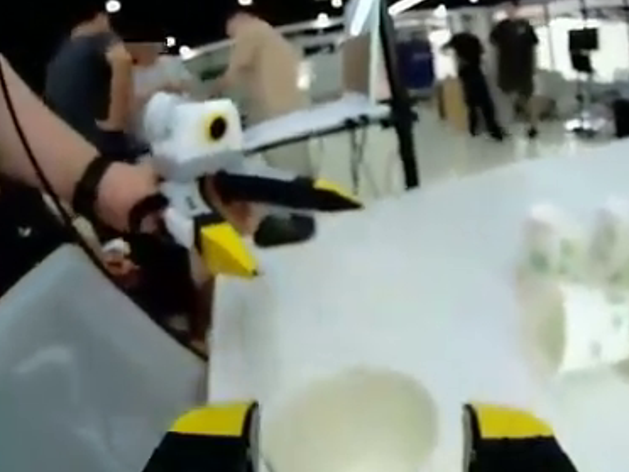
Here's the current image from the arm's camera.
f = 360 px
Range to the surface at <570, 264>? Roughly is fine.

about 0.24 m

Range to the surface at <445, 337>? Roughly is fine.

about 0.28 m

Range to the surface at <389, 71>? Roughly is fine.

about 0.67 m

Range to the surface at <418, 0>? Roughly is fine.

about 4.68 m

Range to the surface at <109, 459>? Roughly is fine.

about 0.20 m

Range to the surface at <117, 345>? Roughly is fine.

about 0.25 m

